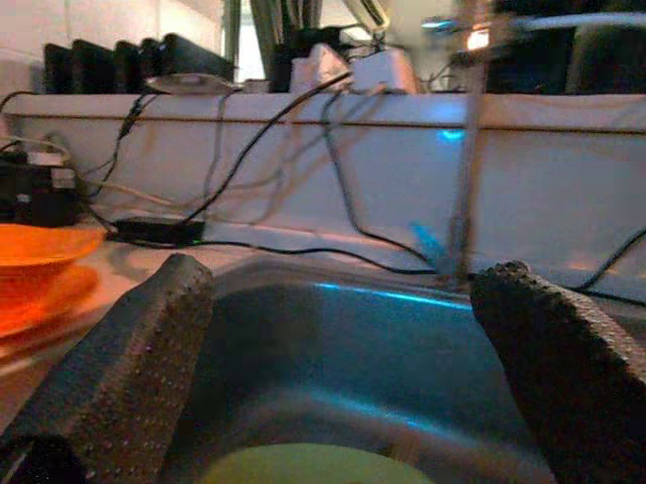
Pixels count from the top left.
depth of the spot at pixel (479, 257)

52.6 centimetres

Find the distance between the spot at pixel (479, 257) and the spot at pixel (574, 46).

29.5 centimetres

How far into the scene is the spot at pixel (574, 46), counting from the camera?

51.9 centimetres

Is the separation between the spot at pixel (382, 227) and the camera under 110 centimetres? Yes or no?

Yes

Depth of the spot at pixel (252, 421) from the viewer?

48.3 centimetres

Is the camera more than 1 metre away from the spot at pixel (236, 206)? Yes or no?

No

